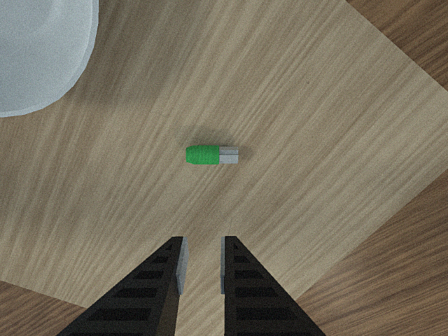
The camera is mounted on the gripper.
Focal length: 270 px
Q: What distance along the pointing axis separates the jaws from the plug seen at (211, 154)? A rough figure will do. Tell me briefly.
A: About 9 centimetres.
